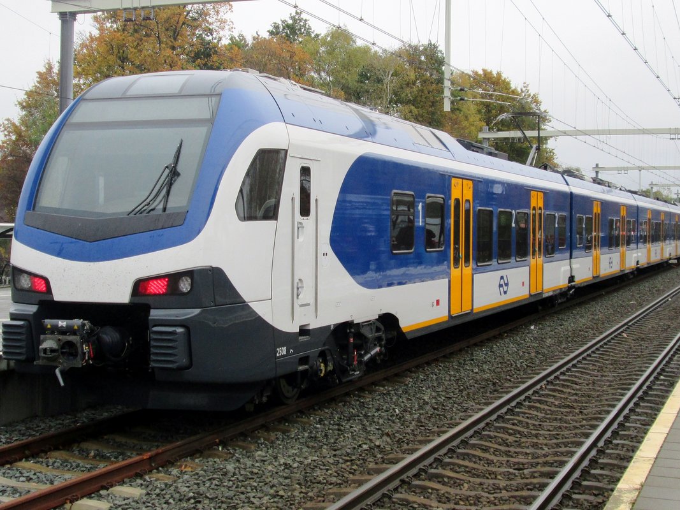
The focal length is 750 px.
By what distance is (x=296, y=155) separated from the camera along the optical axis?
715 cm

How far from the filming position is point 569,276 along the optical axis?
18.0 m

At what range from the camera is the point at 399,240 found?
9.35 metres

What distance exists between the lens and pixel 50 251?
21.6 feet

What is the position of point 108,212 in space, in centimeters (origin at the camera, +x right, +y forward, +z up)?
(-201, 655, 37)

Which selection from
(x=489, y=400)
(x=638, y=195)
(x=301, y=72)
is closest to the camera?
(x=489, y=400)

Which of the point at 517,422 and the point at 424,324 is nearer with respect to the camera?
the point at 517,422

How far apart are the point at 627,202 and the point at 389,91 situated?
84.1 ft

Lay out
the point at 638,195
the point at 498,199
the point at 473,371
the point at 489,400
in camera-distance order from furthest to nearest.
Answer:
the point at 638,195 → the point at 498,199 → the point at 473,371 → the point at 489,400

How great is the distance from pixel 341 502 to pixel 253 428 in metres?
2.15

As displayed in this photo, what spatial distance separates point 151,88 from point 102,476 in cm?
359

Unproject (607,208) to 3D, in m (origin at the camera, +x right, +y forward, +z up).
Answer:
(7.83, 22.09, 1.37)

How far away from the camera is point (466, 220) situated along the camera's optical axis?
11.5 meters

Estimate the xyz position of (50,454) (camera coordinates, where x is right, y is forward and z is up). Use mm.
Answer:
(-2413, 6294, -1661)

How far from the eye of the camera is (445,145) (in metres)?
11.5

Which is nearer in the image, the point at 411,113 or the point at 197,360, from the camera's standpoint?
the point at 197,360

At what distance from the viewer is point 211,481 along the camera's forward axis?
5748mm

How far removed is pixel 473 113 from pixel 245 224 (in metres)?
59.4

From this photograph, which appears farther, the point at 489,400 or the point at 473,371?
the point at 473,371

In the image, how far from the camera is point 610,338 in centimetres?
1384

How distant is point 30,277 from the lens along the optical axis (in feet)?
21.9

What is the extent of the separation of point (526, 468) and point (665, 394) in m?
3.76

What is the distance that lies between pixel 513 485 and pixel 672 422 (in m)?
2.36
